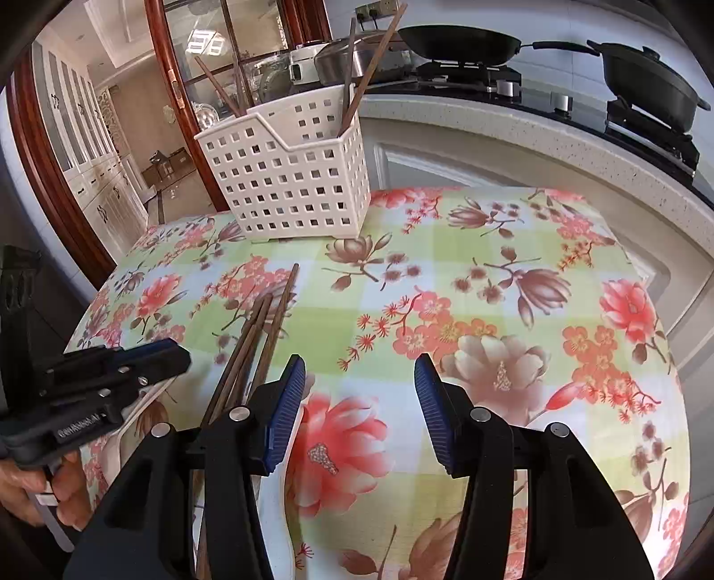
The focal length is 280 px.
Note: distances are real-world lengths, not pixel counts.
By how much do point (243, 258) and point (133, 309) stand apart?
7.15 inches

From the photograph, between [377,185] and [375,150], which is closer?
[375,150]

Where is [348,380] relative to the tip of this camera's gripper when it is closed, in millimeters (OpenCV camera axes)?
(-8, 20, 46)

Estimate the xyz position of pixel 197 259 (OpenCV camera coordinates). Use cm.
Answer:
(-21.2, -4.6, 31.3)

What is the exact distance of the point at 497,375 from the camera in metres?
0.16

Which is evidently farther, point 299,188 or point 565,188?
point 565,188

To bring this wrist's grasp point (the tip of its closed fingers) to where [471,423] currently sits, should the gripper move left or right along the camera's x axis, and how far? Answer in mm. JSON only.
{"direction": "right", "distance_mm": 33}

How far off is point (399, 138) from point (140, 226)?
288.5cm

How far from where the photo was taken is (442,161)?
444 mm

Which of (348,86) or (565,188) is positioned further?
(565,188)

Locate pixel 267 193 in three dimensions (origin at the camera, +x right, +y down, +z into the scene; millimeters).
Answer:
(-90, -100, 247)

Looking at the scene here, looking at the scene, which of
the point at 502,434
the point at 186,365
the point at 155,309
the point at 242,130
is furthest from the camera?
the point at 155,309

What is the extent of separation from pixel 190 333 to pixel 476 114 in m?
0.44

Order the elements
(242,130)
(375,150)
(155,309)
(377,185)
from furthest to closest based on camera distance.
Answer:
1. (377,185)
2. (375,150)
3. (155,309)
4. (242,130)

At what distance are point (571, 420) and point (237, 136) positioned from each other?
340 mm

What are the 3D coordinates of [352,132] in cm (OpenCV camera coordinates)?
(-0.6, -14.9, 22.1)

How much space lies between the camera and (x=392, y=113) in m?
0.41

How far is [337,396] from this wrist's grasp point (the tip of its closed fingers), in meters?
0.05

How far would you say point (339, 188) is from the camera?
23.5cm

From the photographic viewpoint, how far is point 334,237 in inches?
10.95

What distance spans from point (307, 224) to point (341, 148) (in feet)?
0.30

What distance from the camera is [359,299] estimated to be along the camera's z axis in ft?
0.72

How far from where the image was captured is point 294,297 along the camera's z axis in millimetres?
236

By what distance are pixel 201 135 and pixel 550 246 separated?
359mm

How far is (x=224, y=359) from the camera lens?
0.20m

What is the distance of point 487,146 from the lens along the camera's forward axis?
334 millimetres

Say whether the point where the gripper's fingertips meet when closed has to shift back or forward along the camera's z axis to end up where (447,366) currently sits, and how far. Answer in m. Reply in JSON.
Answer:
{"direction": "forward", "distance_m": 0.040}
